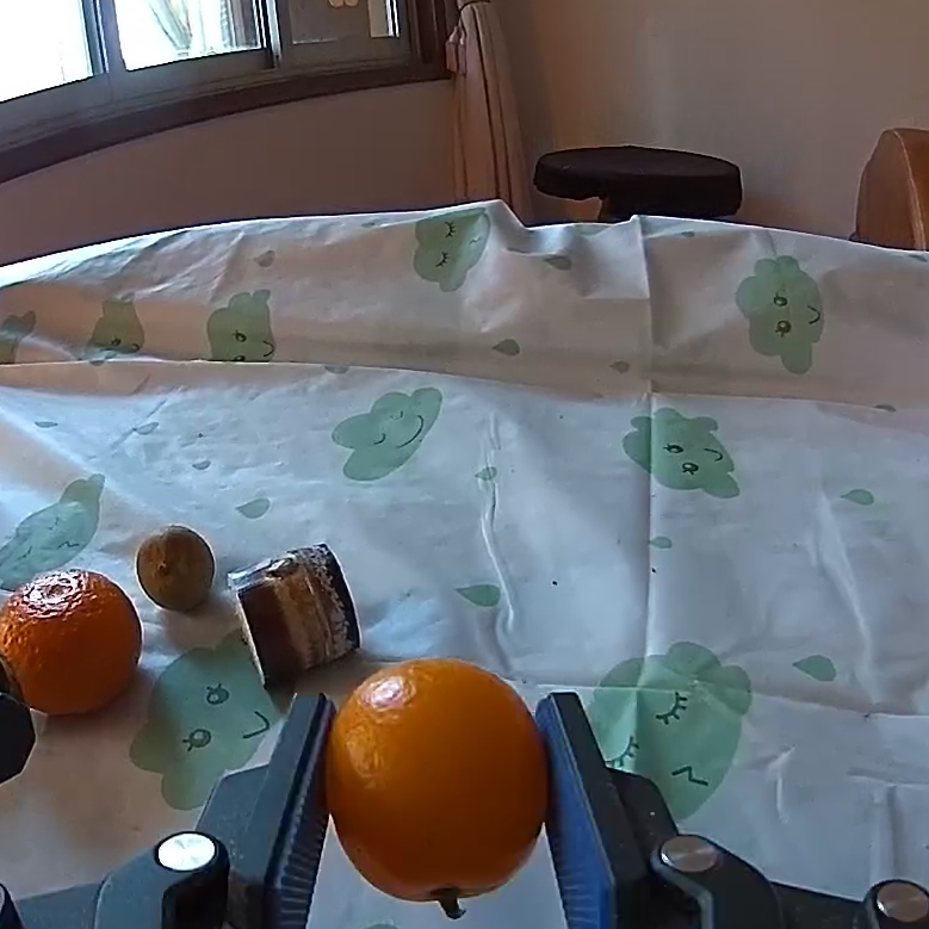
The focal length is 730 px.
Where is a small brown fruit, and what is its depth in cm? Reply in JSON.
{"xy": [172, 564], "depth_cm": 22.3}
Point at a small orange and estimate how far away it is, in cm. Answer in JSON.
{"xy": [66, 635], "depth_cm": 18.4}
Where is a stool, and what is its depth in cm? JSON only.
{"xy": [662, 181], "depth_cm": 172.1}
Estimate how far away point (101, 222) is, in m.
1.287
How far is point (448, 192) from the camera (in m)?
2.220
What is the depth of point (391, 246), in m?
0.385
